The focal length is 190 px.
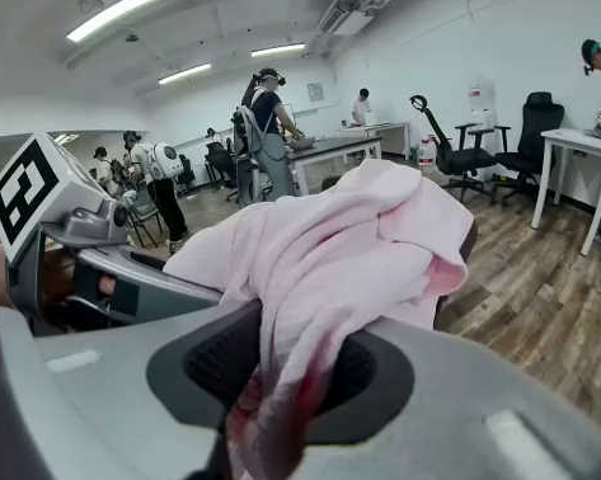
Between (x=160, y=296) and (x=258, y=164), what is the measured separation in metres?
1.594

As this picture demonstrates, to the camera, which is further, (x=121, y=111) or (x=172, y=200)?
(x=121, y=111)

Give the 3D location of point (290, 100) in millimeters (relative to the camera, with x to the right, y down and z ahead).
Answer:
(-231, -3713, 4322)

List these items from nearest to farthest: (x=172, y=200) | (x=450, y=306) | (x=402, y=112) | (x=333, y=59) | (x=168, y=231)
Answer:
(x=450, y=306), (x=172, y=200), (x=168, y=231), (x=402, y=112), (x=333, y=59)

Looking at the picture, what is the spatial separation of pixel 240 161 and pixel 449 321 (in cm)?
176.6

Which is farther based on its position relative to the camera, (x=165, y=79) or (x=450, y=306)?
(x=165, y=79)

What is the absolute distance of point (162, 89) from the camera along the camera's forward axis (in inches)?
130.33

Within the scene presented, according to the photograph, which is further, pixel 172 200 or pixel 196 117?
pixel 196 117

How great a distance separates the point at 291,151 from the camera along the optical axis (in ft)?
5.390

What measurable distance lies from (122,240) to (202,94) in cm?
560.2

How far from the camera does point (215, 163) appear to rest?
2.625 meters

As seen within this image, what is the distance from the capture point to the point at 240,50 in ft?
9.933

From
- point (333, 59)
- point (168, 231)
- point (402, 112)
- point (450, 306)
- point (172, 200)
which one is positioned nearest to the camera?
point (450, 306)

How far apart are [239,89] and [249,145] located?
409.8 centimetres

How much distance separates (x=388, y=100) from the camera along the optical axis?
9.765 feet

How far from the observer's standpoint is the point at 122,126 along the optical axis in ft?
9.128

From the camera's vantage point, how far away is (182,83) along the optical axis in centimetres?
337.3

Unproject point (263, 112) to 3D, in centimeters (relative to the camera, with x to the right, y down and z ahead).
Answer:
(-28.8, -101.2, 130.2)

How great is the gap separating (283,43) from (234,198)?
4043 millimetres

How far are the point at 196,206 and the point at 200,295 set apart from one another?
3.900m

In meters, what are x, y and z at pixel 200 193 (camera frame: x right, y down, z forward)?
(-2.487, -1.096, 4.286)

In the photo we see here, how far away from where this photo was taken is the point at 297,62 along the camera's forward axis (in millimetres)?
3831

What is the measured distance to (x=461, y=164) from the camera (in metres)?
1.411
